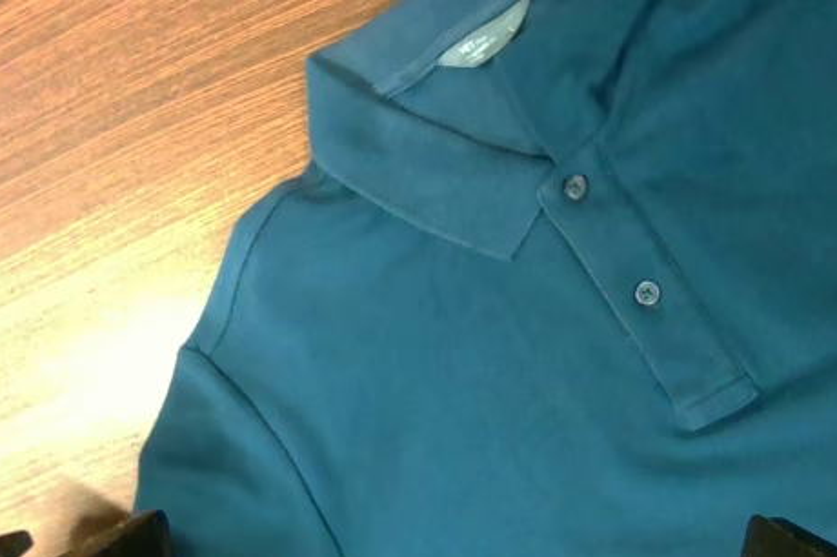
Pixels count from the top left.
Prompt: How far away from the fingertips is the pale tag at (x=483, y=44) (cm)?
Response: around 26 centimetres

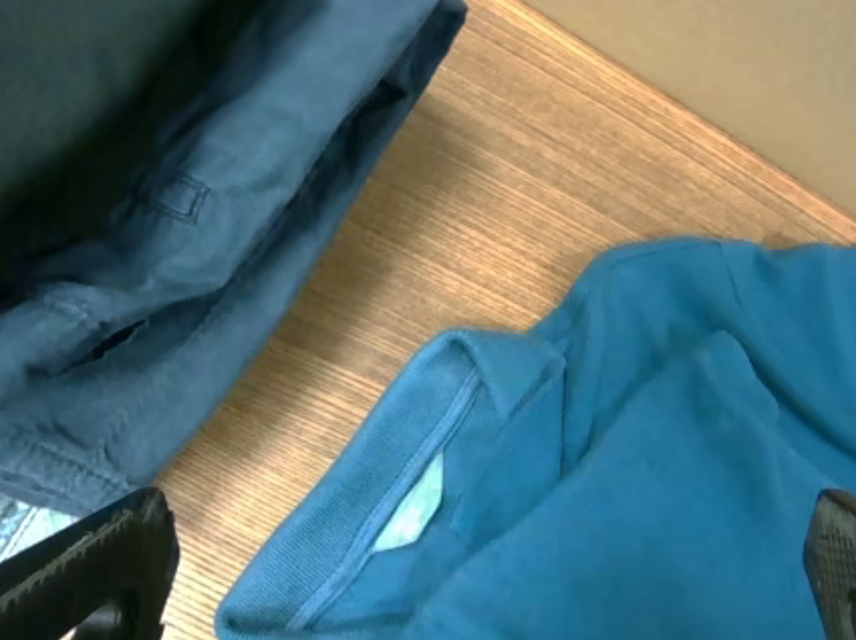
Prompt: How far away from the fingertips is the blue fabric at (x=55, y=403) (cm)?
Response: around 18 centimetres

